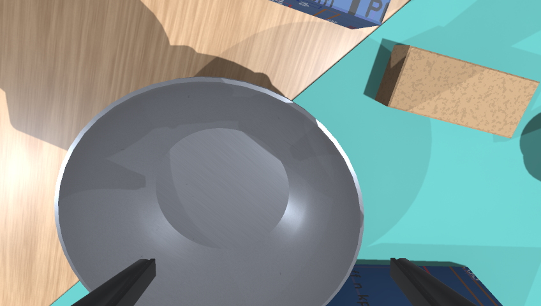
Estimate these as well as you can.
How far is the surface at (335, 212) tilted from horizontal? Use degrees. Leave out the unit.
57
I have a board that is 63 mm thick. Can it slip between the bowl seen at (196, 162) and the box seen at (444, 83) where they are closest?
No
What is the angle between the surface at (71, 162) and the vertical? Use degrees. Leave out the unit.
4
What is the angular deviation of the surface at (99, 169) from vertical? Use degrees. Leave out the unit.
33
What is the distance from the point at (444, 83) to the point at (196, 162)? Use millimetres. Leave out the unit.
129
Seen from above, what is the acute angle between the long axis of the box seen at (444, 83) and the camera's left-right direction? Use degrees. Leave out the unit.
14
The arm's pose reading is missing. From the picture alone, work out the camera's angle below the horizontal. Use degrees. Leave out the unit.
71
